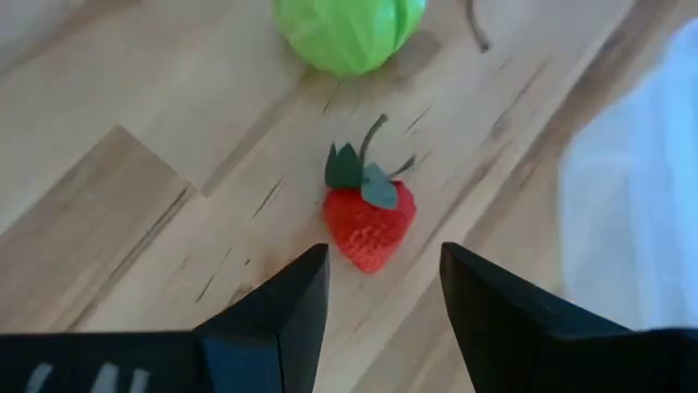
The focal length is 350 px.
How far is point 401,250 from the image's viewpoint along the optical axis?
0.485 feet

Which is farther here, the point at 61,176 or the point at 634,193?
the point at 634,193

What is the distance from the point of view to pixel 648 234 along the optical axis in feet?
0.533

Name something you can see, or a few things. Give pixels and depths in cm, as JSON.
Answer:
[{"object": "round green fruit", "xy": [347, 26], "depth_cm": 11.4}, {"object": "strawberry", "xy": [370, 218], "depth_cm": 12.4}]

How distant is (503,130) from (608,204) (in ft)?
0.200

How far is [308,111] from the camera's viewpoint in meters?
0.150

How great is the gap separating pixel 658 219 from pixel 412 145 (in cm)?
12.2

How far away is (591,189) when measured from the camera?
6.48 inches

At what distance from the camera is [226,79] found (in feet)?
0.486

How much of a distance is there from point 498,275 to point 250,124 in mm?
111

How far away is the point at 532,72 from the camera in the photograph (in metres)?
0.168

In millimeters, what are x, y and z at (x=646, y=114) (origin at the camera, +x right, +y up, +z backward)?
(144, 41, -171)

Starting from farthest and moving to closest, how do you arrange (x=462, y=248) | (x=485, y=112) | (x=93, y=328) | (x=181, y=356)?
(x=485, y=112)
(x=93, y=328)
(x=462, y=248)
(x=181, y=356)

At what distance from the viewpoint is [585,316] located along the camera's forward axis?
6.4cm

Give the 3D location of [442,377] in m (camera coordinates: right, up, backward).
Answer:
(0.036, -0.072, -0.142)

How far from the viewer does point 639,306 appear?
0.526 feet

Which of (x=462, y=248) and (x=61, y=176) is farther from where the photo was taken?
(x=61, y=176)

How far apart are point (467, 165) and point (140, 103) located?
140 mm
